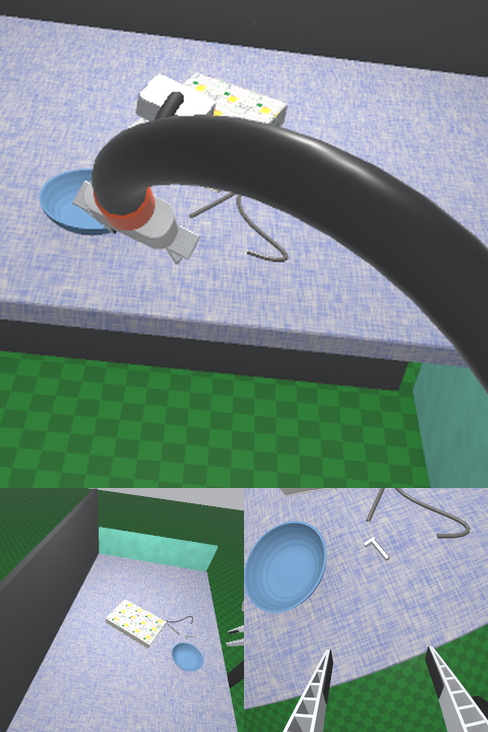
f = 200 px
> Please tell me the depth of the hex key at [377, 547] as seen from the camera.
Roughly 24.1 cm
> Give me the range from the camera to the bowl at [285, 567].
Roughly 26.0 cm
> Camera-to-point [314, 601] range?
Roughly 24.9 cm
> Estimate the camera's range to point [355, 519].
Roughly 25.9 cm
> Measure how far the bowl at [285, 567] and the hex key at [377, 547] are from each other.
Roughly 12.6 cm
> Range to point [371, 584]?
Roughly 24.1 cm
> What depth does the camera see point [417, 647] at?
Roughly 22.2 cm
